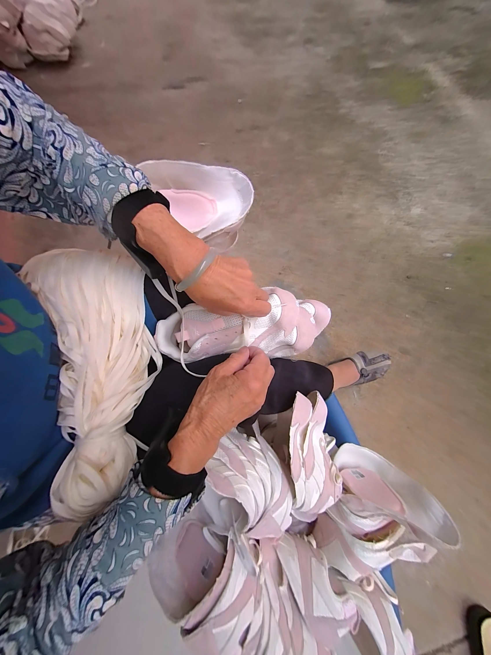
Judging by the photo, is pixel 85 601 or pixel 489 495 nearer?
pixel 85 601

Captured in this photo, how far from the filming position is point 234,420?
0.232 m

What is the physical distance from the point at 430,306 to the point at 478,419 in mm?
380

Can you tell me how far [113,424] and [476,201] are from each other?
1438 mm

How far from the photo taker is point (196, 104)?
42.49 inches

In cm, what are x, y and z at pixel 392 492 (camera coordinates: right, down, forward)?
(28.8, 32.2, 41.2)

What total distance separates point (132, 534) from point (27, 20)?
6.859ft

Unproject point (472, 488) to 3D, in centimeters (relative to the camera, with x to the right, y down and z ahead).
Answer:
(67.3, 47.8, 62.5)

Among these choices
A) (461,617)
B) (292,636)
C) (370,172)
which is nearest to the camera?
(292,636)

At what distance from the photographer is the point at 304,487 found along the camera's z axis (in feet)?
1.167

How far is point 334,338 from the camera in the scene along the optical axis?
2.365 feet

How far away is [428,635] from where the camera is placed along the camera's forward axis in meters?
0.546

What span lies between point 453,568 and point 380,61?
218.9 centimetres

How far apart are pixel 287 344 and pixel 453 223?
1.017 meters

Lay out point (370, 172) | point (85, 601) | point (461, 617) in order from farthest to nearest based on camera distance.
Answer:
point (370, 172), point (461, 617), point (85, 601)

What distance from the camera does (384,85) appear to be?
1040mm

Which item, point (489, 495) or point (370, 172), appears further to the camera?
point (370, 172)

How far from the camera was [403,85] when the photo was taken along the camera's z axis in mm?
1074

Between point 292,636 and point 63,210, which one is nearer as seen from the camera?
point 63,210

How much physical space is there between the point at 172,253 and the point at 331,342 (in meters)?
0.628

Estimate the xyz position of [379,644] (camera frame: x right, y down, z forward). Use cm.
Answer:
(21.1, 49.8, 33.1)

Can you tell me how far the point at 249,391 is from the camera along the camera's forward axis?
0.226 m

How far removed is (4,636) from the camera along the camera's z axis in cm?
14.7
